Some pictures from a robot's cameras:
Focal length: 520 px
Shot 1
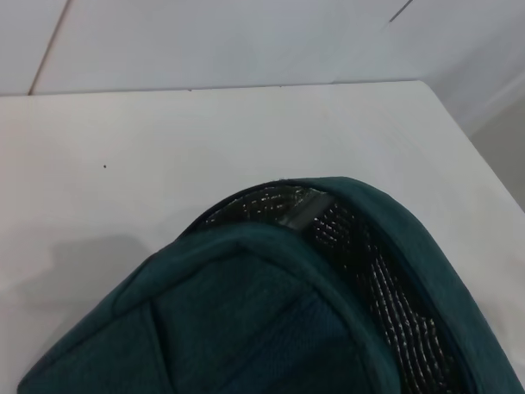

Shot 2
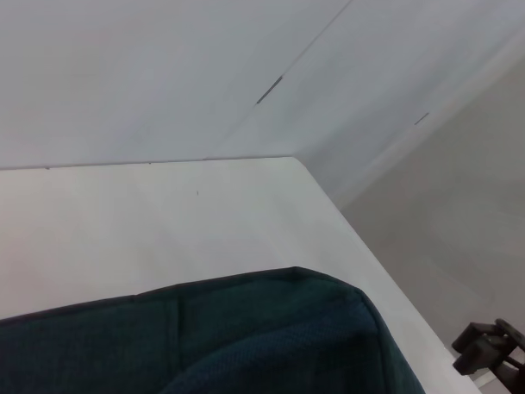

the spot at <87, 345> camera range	356 mm.
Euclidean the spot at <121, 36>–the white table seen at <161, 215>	211 mm.
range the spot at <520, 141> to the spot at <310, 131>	852 mm.
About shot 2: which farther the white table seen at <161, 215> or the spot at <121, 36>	The white table seen at <161, 215>.
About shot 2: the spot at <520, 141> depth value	1393 mm.
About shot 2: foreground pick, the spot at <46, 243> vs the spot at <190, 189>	The spot at <46, 243>.
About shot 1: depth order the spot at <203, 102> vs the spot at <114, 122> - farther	The spot at <203, 102>.
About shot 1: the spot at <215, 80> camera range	503 mm.
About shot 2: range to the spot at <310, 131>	793 mm.
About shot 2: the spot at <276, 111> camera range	649 mm.
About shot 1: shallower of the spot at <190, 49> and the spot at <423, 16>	The spot at <190, 49>.
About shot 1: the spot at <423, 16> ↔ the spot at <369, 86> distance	131 mm.
